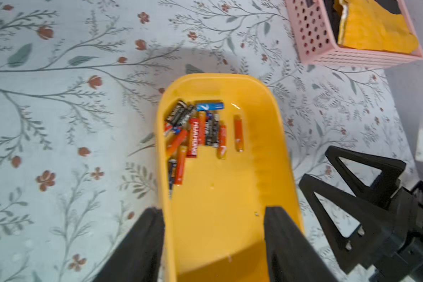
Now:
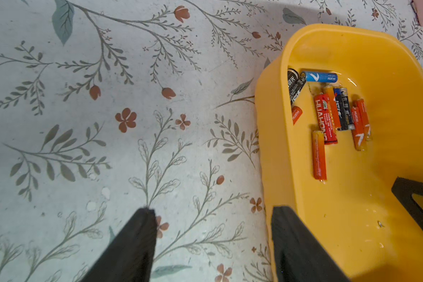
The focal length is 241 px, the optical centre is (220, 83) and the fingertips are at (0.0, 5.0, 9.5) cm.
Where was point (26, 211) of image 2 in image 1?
out of view
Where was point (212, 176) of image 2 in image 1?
[123, 213]
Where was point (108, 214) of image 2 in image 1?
[31, 261]
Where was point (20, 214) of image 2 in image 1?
out of view
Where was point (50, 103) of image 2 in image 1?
out of view
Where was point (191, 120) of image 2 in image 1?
[105, 171]
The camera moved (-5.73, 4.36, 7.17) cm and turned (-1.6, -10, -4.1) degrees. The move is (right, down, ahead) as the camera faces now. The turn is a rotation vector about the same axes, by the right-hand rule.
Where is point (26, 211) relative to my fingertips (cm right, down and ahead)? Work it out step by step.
Same point in image 1: out of view, so can't triangulate
Estimated depth ≈ 15.6 cm
Right of the camera ≈ -12.6 cm
Down from the camera ≈ 7.8 cm
From the fingertips = (right, down, depth) - fingertips = (-12.6, 7.8, 15.6) - (0.0, 5.0, 9.5) = (-12.6, 2.8, 6.1) cm
Would the fingertips close on that exact spot? no
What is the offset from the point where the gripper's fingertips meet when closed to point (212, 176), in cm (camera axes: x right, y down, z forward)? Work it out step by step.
Same point in image 1: (123, 213)
Lens distortion: small
With the camera's turn undone = (123, 213) rotated by (1.6, 10, 4.1) degrees = (162, 192)
Parallax in x = 162 - 212 = -50 px
Pixels from centre = 162 - 220 = -58 px
Depth = (focal length × move right - pixels from centre × move ahead) / parallax = (241 × (-5.73) - (-58) × 7.17) / (-50) = (-1380.93 - (-415.86)) / (-50) = -965.07 / (-50) = 19.3 cm
Right of the camera ≈ -0.7 cm
Down from the camera ≈ 7.0 cm
From the fingertips = (right, down, depth) - fingertips = (-0.7, 7.0, 19.3) - (0.0, 5.0, 9.5) = (-0.7, 2.0, 9.8) cm
Would the fingertips close on that exact spot? no
